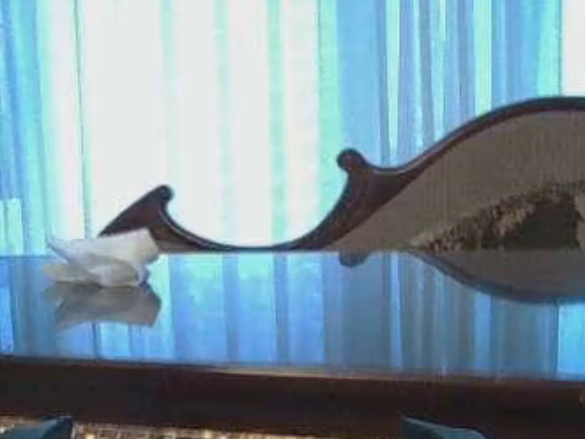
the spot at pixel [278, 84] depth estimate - 2.52 metres
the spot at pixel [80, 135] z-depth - 2.64 metres
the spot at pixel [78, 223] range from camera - 2.64 metres
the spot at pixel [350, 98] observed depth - 2.49 metres
